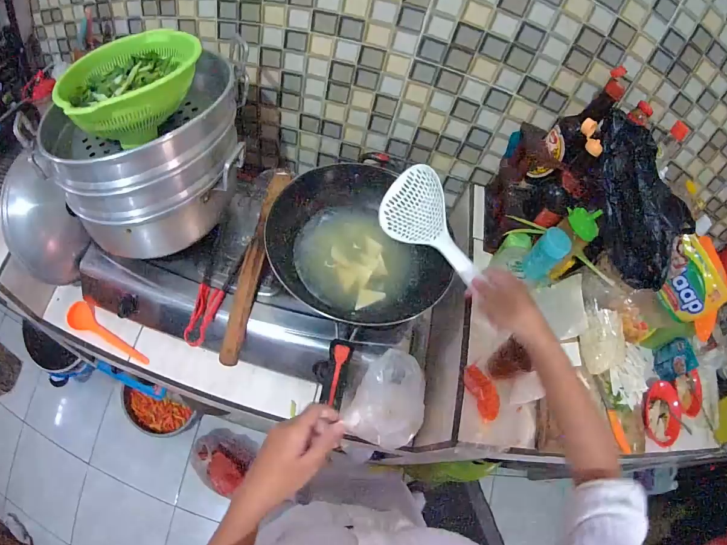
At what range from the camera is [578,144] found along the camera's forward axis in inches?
21.71

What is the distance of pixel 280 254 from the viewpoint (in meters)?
0.68

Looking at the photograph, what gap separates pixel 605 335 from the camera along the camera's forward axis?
23.08 inches

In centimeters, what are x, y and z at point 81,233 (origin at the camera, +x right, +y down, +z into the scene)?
(-60.4, -8.2, 62.4)

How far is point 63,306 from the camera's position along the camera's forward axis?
2.110ft

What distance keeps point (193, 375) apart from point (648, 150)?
94.2 cm

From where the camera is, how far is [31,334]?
3.290 ft

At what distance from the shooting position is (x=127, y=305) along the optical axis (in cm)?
65.4

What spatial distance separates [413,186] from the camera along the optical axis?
2.047 ft

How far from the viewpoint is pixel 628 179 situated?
48.8cm

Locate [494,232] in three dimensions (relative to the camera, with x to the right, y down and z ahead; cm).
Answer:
(28.2, -8.7, 76.5)

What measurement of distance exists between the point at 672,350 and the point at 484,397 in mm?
553

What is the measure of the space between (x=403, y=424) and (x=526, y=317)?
0.32 m

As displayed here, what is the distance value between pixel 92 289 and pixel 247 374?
39.8 cm

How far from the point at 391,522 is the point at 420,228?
0.45 m

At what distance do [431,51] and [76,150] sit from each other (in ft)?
2.13

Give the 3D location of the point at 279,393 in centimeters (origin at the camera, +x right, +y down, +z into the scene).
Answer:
(-16.4, 23.7, 68.5)

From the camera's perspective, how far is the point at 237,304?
635 mm
